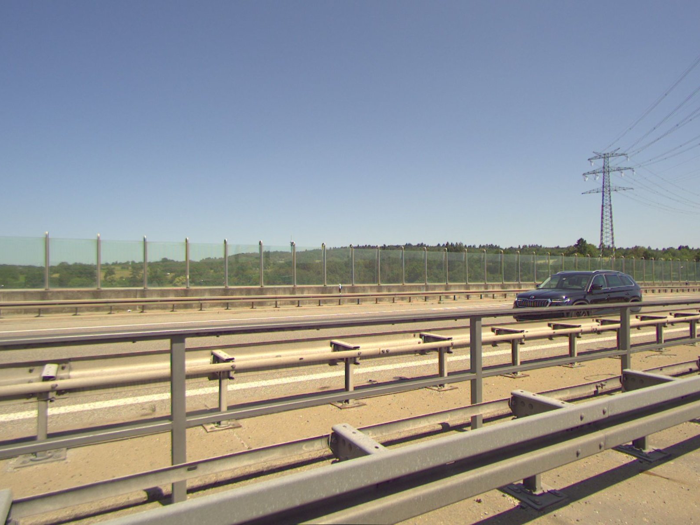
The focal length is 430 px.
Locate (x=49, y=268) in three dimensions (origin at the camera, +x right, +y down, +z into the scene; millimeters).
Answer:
(-13437, 247, 19069)

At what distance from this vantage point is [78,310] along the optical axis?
18.8m

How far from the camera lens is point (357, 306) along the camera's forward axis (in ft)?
74.9

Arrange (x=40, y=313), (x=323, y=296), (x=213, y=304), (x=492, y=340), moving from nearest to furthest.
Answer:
(x=492, y=340) → (x=40, y=313) → (x=213, y=304) → (x=323, y=296)

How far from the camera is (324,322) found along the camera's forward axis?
14.2m

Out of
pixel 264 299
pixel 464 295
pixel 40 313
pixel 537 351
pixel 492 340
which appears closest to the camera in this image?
pixel 492 340

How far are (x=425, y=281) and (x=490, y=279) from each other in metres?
6.70

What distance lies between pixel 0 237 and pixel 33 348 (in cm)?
1265

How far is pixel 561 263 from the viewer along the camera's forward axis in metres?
38.8

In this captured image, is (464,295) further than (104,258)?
Yes

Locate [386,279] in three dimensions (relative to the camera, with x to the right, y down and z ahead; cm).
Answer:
(238, 112, 2869)

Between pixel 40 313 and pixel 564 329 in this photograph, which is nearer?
pixel 564 329

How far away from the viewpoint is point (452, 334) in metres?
5.14

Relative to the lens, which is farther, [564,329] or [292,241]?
[292,241]

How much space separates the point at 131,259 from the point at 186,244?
2620 millimetres

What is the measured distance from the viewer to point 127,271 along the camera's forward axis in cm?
2071

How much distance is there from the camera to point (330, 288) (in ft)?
86.0

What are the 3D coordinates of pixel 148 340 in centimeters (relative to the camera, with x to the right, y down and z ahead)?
(-487, 180, 1030)

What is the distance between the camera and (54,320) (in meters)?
16.1

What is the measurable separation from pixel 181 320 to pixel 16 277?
928cm

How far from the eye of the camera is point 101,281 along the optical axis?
20100 millimetres

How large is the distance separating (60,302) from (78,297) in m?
0.71

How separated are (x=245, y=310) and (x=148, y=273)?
5276 mm
